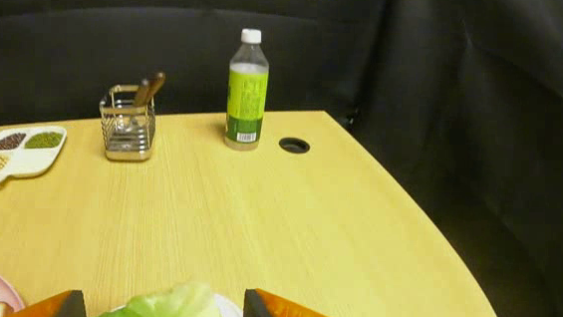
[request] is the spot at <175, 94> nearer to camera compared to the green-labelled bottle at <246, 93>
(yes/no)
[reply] No
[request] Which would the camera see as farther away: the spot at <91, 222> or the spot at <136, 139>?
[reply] spot at <136, 139>
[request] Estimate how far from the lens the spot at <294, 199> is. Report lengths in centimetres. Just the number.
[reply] 44.3
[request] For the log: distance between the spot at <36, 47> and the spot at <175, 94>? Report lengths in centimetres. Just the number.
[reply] 33.7
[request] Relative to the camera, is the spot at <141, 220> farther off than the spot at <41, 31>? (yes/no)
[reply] No
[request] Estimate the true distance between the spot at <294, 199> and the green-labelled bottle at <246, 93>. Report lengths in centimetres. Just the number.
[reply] 19.7
